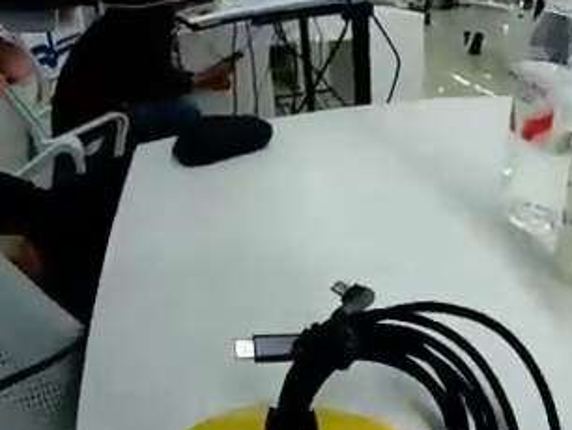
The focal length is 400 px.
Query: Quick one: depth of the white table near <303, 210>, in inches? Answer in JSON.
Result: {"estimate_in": 11.3}
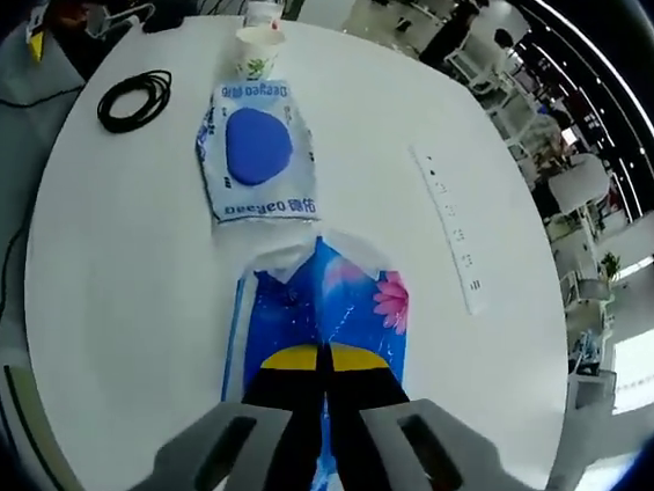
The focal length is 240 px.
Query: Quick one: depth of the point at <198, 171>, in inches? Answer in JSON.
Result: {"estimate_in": 8.9}
